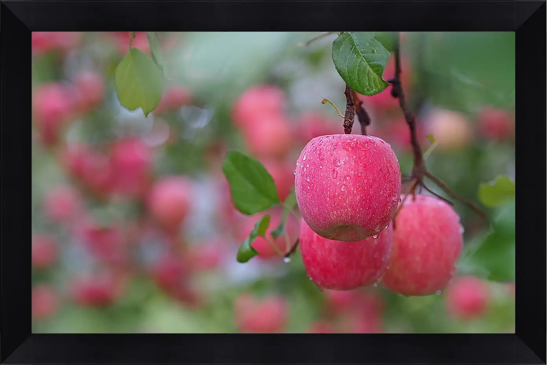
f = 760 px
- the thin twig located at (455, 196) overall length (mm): 72
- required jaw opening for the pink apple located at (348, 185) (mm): 73
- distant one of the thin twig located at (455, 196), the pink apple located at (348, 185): thin twig
